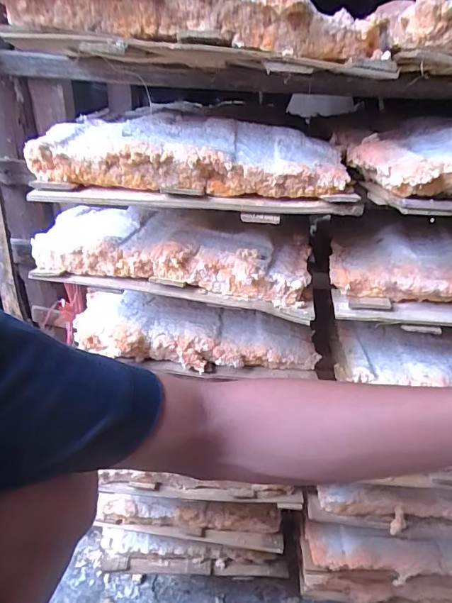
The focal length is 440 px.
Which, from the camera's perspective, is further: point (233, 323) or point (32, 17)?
point (233, 323)

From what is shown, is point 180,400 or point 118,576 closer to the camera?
point 180,400

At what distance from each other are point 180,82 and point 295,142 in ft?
0.36

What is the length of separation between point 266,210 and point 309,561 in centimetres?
40.3

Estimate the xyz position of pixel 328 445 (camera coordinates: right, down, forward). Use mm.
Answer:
(61, 86, 262)

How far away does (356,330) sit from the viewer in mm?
433

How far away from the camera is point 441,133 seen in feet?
1.04

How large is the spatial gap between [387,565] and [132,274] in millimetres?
408

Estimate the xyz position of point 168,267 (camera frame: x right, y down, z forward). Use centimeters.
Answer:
(-4.3, -2.5, 32.9)

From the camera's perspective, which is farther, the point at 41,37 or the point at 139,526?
the point at 139,526

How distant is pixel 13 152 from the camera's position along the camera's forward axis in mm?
389

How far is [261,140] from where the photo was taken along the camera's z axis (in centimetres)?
32.2

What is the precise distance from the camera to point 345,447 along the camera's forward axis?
0.857 feet

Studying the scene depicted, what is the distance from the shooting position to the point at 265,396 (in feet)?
0.92

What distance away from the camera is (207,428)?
0.27 m

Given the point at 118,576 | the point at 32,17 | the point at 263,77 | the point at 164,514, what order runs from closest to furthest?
1. the point at 32,17
2. the point at 263,77
3. the point at 164,514
4. the point at 118,576

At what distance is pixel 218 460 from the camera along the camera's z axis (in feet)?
0.90

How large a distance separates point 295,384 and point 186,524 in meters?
0.31

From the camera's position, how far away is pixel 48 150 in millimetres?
278

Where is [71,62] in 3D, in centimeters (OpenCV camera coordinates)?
(-11.6, -18.0, 33.3)

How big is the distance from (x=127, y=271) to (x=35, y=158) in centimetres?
9.9

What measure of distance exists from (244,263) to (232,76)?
138 mm

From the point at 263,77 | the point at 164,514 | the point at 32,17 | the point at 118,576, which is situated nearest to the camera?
the point at 32,17
